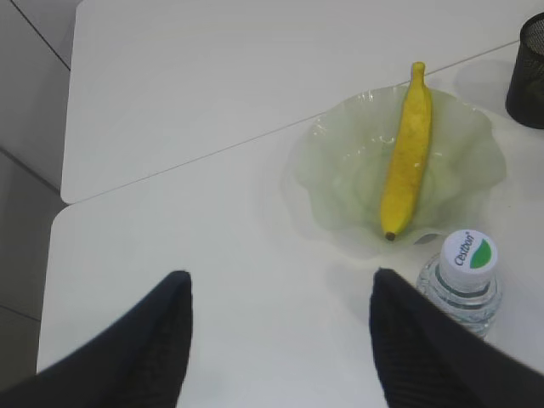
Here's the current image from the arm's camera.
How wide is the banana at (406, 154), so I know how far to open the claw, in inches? 1.5 in
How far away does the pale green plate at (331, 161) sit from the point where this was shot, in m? 0.518 m
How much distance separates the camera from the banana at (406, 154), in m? 0.479 m
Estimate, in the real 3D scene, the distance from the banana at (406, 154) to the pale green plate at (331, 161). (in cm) 8.9 cm
